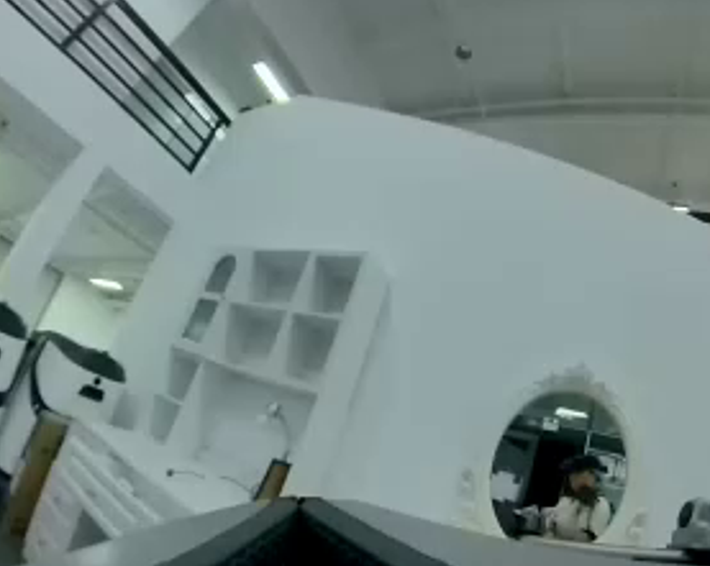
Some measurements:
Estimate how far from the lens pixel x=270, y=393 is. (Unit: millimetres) 1781 millimetres
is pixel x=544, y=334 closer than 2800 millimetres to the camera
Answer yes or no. yes
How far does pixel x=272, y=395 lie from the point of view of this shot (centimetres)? 176.9 centimetres
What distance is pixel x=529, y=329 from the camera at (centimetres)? 145.9 centimetres
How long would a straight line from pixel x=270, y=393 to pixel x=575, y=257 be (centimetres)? 148.0 centimetres
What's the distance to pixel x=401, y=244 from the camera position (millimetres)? 1923 millimetres
